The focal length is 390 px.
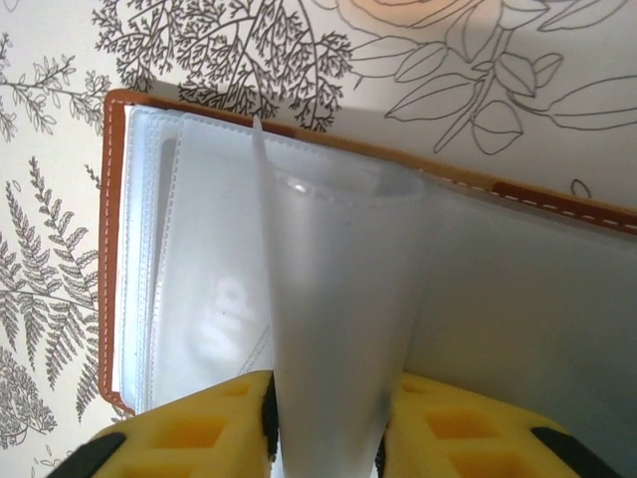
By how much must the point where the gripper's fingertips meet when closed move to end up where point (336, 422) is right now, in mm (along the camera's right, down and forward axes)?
(2, 6, -7)

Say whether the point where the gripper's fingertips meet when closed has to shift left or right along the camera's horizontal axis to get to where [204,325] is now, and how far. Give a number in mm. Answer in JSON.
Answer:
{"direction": "left", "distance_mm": 36}

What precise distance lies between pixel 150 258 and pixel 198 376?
0.040 m

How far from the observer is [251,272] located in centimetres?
10.4

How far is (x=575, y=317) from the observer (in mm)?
72

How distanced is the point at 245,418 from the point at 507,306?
0.054 m

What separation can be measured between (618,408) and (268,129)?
3.64 inches

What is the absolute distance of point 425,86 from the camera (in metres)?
0.078

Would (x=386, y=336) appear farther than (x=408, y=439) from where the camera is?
Yes

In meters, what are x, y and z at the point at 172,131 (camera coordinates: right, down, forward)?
(-0.040, -0.029, 0.105)

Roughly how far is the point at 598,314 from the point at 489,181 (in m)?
0.031

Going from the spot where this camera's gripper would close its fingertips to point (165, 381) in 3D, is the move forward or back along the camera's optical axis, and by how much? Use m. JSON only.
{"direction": "forward", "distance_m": 0.035}

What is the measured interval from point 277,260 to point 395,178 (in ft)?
0.106

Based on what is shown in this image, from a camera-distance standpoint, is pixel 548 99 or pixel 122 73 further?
pixel 122 73

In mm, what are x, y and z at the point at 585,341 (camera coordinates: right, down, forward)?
(50, 19, 72)

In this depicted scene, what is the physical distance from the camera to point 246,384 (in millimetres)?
80

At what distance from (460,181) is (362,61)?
1.28 inches

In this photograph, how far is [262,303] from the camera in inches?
4.13

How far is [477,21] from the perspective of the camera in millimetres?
72

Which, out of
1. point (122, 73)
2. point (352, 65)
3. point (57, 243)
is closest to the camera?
point (352, 65)

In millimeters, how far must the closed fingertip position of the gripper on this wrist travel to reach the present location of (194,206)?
59

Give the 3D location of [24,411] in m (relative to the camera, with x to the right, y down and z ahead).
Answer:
(-0.132, 0.077, 0.171)

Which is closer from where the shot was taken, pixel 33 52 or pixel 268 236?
pixel 268 236

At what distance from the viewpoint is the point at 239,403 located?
0.072 m

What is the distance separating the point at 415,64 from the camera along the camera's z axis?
0.078 m

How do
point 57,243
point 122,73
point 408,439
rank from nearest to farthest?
point 408,439
point 122,73
point 57,243

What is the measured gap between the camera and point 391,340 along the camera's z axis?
87 mm
